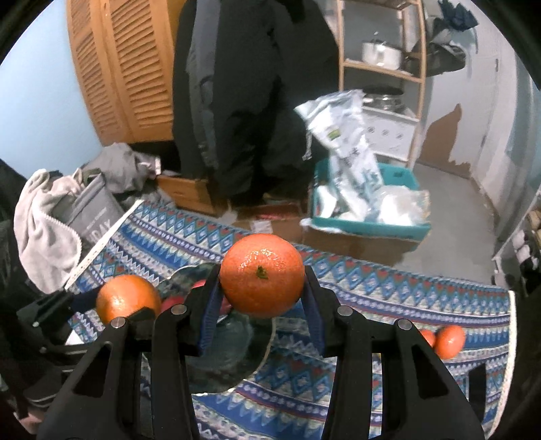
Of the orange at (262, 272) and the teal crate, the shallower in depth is the orange.
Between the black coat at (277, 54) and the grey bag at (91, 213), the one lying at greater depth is the grey bag.
